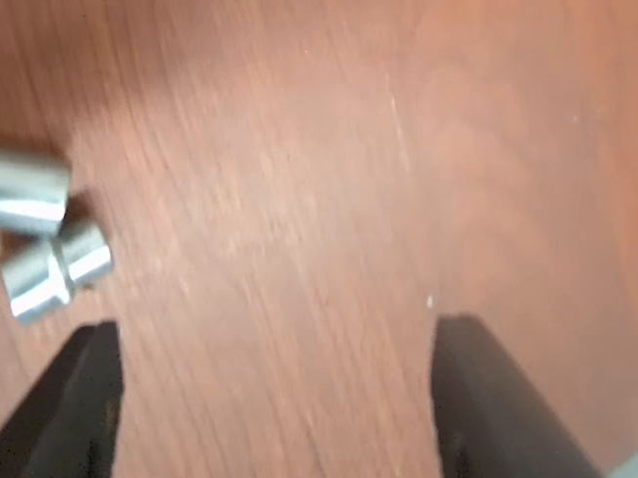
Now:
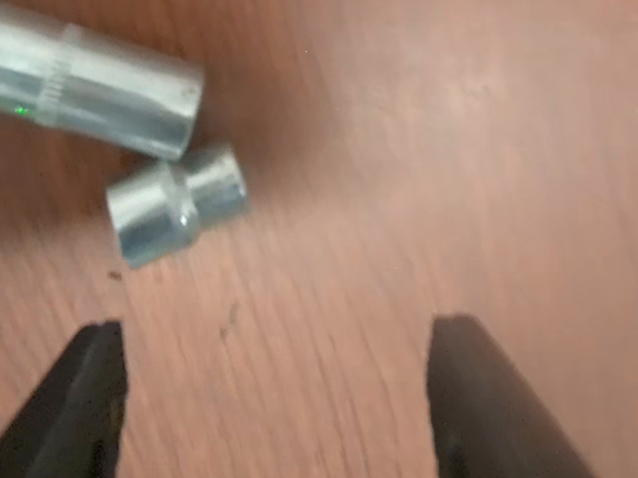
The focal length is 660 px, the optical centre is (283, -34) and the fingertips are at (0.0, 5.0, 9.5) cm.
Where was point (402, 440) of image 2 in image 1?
[254, 447]
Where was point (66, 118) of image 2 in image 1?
out of view
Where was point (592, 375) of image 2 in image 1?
[393, 364]
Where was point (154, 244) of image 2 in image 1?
[41, 308]
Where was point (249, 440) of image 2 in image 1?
[129, 468]
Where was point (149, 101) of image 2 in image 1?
[31, 191]
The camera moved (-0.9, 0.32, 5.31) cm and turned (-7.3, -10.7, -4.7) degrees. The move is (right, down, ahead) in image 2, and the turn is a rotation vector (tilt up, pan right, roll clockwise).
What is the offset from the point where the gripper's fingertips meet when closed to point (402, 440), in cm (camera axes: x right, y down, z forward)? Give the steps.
In image 1: (254, 447)
Lens distortion: small
With the camera's turn undone = (254, 447) rotated by (7.3, 10.7, 4.7) degrees = (342, 331)
Disparity in y = 331 - 440 = -109 px
Pixels from centre = 331 - (-34) = 365 px
Depth = (focal length * move down - pixels from centre * move ahead) / disparity = (660 * 0.32 - 365 * 5.31) / (-109) = (211.2 - 1938.15) / (-109) = -1726.95 / (-109) = 15.8 cm
Right of the camera ~ 2.9 cm
Down from the camera ~ 10.6 cm
From the fingertips = (right, down, depth) - fingertips = (2.9, 10.6, 15.8) - (0.0, 5.0, 9.5) = (2.9, 5.6, 6.3) cm
Between the fingers? no
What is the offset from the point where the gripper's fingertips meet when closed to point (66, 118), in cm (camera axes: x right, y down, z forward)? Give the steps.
In image 1: out of view, so can't triangulate
Estimated depth ~ 11.0 cm
Right of the camera = (x - centre x) * depth / focal length = (66 - 283) * 11.0 / 660 = -3.6 cm
Down from the camera = (y - centre y) * depth / focal length = (118 - (-34)) * 11.0 / 660 = 2.5 cm
From the fingertips = (right, down, depth) - fingertips = (-3.6, 2.5, 11.0) - (0.0, 5.0, 9.5) = (-3.6, -2.5, 1.5) cm
Between the fingers? no
